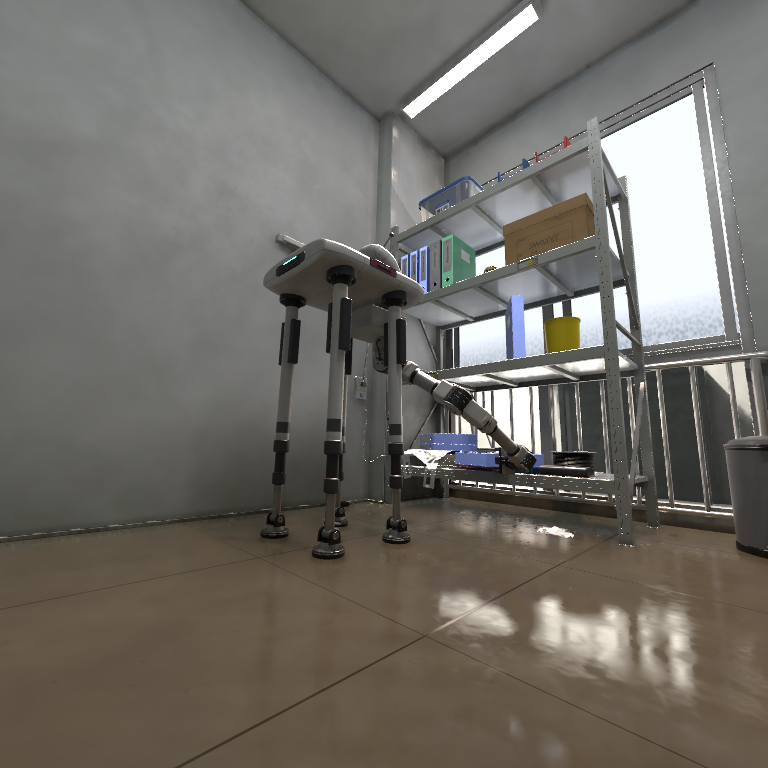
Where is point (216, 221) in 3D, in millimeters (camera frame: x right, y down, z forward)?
(-781, -758, 1742)

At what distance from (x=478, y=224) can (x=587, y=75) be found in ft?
3.711

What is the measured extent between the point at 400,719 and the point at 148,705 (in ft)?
1.003

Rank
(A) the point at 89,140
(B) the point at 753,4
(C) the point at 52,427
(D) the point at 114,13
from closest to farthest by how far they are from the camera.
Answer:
1. (C) the point at 52,427
2. (A) the point at 89,140
3. (D) the point at 114,13
4. (B) the point at 753,4

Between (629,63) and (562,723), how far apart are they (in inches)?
117.13

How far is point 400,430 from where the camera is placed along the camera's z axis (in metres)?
1.332

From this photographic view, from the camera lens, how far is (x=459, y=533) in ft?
4.686

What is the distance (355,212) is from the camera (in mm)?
2402

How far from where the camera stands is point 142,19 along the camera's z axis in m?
1.601

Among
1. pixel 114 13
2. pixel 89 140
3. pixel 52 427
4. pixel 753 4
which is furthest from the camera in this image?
pixel 753 4

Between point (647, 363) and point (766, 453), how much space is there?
2.364 ft

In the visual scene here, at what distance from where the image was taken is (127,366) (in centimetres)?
143.4

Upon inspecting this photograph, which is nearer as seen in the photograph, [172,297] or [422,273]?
[172,297]

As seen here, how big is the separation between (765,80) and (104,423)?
3.123m

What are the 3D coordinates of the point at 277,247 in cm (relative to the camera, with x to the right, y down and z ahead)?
(-55.9, -71.7, 196.2)

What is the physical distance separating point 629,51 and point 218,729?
321.2cm

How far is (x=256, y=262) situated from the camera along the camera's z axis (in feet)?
6.125

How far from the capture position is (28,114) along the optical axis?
4.272 ft

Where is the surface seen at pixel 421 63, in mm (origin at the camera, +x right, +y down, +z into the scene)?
(226, -1928, 2247)

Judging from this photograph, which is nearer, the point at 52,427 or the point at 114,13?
the point at 52,427

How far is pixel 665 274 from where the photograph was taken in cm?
186.6

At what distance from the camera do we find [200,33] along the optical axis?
178.0 centimetres

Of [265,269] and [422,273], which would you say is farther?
[422,273]
